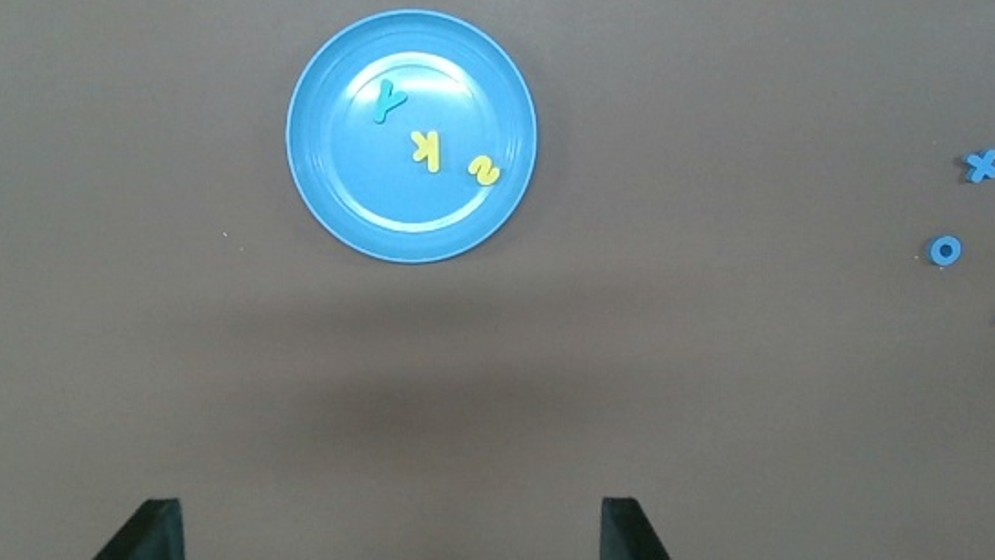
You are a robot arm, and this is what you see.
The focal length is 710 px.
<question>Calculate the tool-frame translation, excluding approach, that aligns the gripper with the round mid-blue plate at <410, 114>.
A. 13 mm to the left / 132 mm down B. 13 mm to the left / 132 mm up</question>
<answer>B</answer>
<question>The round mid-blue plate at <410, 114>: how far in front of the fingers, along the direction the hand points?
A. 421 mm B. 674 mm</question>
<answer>A</answer>
